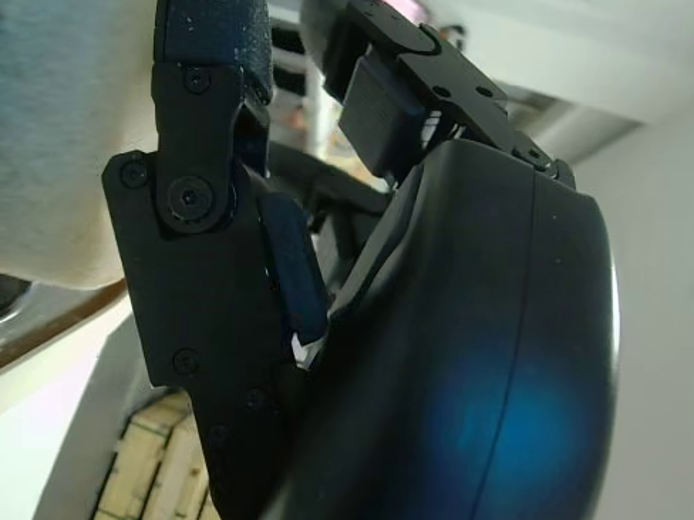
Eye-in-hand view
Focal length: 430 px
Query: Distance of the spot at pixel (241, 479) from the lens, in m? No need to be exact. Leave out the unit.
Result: 0.07
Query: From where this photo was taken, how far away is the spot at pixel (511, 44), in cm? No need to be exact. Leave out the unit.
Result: 283
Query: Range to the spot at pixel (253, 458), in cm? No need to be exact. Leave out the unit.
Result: 7
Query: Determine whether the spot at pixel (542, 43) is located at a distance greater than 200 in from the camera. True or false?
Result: False
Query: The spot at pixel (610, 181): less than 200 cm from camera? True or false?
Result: False
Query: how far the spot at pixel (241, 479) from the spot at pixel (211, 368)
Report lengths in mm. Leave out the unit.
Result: 20
